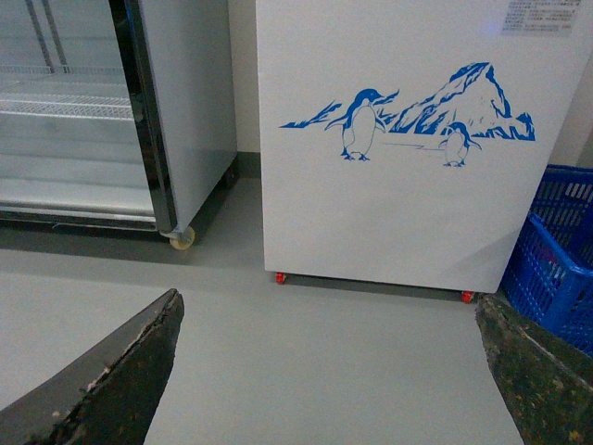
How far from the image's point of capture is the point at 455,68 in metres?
0.59

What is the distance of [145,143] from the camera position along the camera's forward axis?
74.2cm

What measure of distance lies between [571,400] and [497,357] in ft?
0.07

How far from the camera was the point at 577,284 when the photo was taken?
0.62 meters

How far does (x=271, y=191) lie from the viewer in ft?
2.48

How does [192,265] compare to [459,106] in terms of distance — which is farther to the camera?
[192,265]

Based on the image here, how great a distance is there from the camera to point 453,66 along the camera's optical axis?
588mm

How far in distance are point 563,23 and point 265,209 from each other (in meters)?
0.58

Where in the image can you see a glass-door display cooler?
[93,111]

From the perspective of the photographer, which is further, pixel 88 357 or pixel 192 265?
pixel 192 265

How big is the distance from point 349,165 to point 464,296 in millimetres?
396

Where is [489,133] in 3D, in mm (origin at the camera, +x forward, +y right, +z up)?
(629, 332, 162)

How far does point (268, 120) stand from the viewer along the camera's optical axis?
0.68 m

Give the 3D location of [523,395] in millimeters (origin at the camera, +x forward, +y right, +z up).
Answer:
(81, 50, -37)

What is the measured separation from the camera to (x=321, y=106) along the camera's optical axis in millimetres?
652

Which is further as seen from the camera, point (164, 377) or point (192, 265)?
point (192, 265)

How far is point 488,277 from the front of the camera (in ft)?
2.55

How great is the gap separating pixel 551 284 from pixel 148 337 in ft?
2.58
